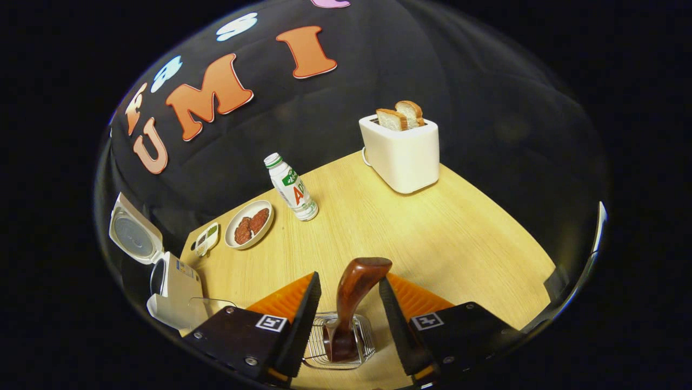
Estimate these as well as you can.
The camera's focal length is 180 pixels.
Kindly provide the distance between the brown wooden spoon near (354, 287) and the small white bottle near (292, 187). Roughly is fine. About 0.31 metres apart.
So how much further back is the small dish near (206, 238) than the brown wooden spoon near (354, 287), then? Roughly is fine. About 0.42 metres.
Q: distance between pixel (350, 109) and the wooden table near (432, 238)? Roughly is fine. They're about 0.61 metres apart.
